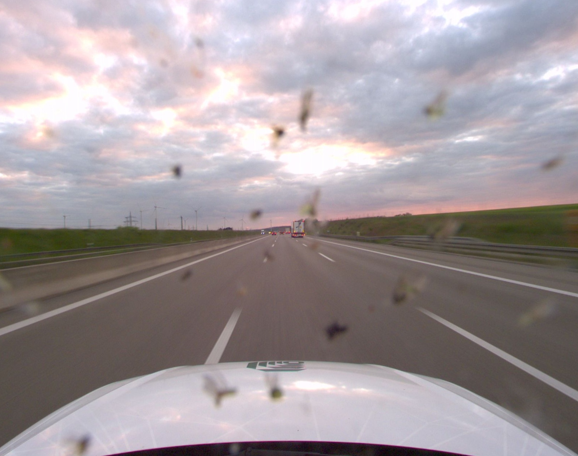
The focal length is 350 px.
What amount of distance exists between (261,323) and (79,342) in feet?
8.76

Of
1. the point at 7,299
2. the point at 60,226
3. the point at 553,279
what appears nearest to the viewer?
the point at 7,299

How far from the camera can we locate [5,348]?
449cm

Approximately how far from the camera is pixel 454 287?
30.1ft

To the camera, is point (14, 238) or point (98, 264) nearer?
point (98, 264)

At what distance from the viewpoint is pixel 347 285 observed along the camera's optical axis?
9676 mm

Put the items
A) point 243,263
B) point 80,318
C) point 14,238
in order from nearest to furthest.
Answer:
point 80,318 → point 243,263 → point 14,238

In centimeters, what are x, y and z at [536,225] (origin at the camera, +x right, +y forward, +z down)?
(1391, 2058, -11)

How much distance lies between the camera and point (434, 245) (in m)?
28.0

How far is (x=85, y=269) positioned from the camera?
32.9ft

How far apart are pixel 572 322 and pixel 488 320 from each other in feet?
3.97

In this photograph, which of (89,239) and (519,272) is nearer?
(519,272)

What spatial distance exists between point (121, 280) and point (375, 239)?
33385 mm

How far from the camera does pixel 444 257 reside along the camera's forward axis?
727 inches

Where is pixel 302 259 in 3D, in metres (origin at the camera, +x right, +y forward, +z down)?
(0.67, 18.99, 1.68)

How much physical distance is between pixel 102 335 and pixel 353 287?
6.12 m

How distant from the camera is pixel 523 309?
6.68 metres

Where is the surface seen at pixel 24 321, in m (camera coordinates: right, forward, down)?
(-4.71, 5.96, 1.65)

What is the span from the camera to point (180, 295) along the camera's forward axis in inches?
327

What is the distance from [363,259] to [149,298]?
12.7 meters

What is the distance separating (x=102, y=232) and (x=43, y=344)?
199 feet

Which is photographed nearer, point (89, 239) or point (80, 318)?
point (80, 318)

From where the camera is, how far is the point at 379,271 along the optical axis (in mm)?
13014
